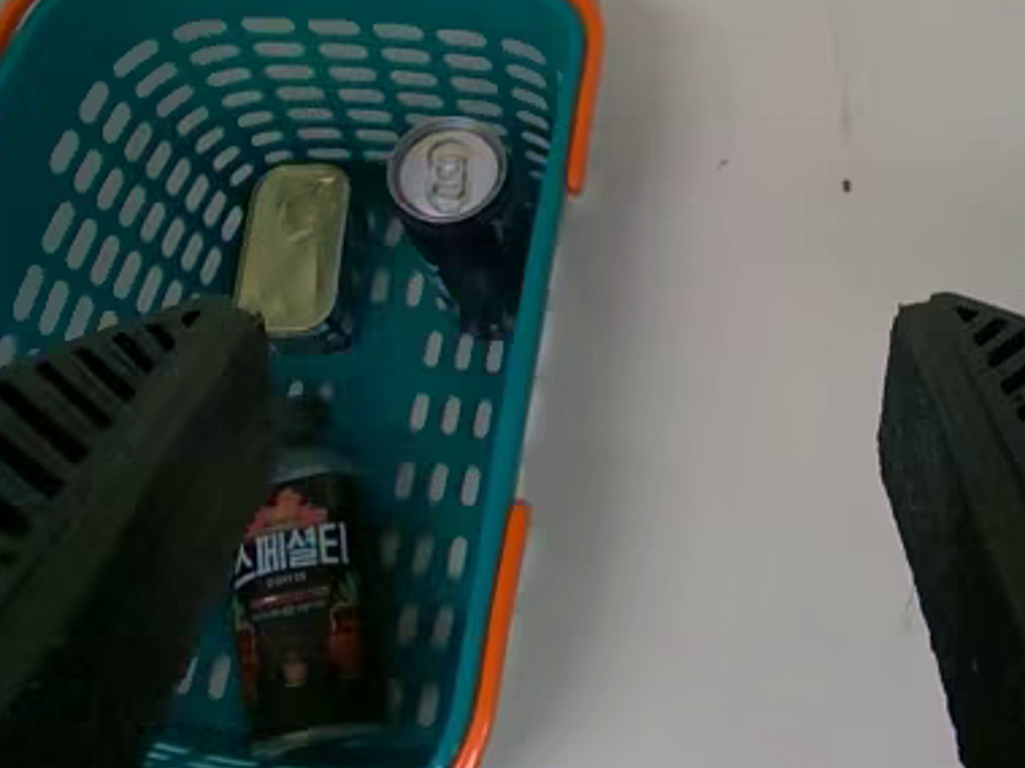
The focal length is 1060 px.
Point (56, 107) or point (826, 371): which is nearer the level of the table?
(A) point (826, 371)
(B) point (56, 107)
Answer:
A
